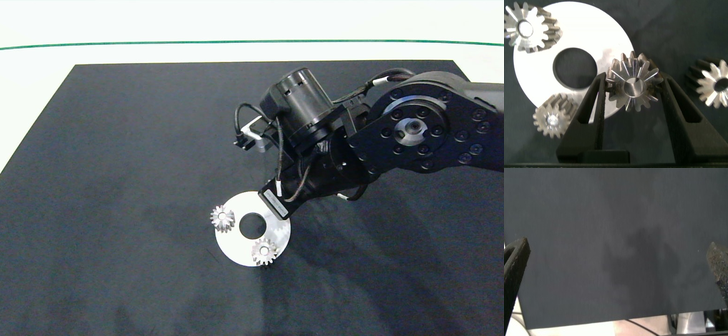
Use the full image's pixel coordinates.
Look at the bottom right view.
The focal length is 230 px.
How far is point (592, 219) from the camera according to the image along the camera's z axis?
0.424 meters

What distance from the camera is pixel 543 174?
0.423 meters

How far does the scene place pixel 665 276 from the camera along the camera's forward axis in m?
0.424

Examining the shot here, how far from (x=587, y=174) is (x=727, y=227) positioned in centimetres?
25.8

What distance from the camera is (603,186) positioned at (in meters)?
0.416

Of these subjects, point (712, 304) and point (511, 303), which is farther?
point (712, 304)

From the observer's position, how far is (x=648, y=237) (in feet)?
1.373

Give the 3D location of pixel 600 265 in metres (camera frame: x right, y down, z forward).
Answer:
(-0.030, 0.025, 0.433)

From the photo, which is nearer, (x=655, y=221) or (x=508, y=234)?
(x=655, y=221)

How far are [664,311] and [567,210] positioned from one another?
259mm

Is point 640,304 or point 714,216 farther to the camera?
point 640,304

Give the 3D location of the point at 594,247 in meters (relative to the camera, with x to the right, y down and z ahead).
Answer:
(-0.041, -0.008, 0.431)

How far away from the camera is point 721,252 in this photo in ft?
0.383

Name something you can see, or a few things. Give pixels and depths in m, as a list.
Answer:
- mat (657, 198): 0.409 m

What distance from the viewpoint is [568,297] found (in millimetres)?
446

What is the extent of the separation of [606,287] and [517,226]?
21.0 cm

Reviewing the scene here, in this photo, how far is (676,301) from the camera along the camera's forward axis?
0.428m

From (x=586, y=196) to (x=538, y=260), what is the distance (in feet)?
0.509
